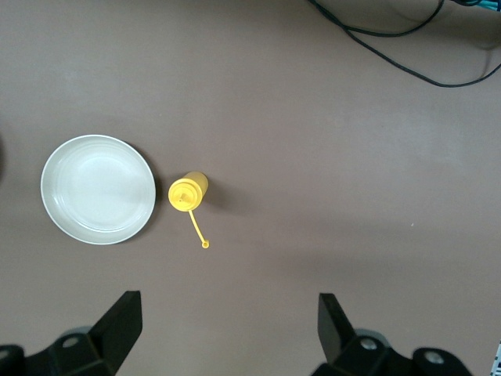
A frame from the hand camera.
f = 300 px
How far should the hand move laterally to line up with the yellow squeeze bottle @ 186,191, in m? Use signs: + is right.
-0.077
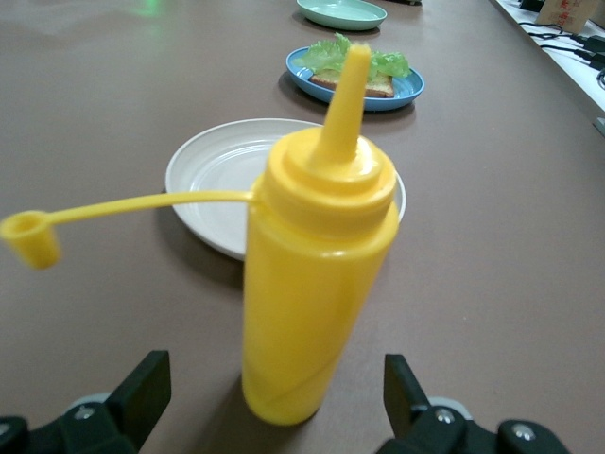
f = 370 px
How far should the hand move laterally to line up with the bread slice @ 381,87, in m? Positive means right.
+0.117
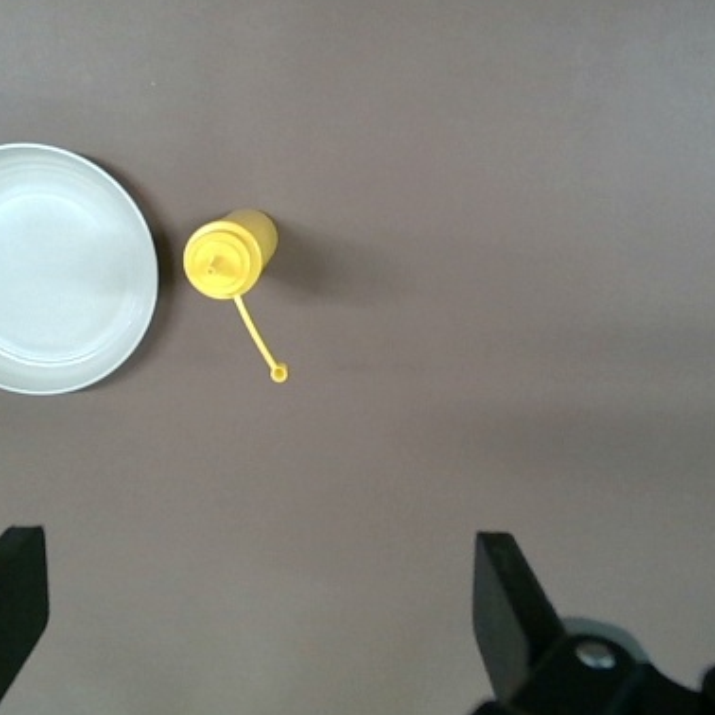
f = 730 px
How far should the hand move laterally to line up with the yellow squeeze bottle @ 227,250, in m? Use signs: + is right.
-0.038
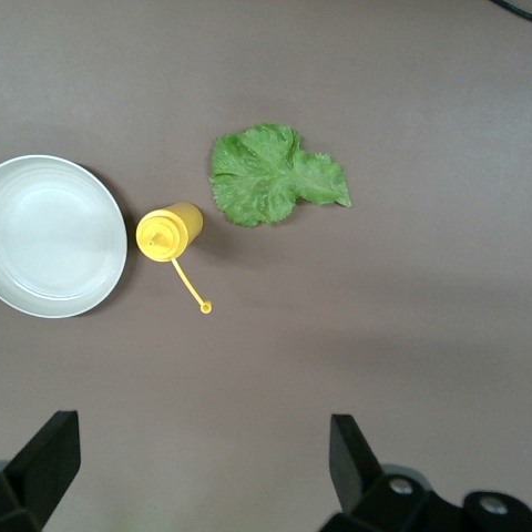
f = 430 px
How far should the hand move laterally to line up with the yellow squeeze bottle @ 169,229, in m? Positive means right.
-0.046
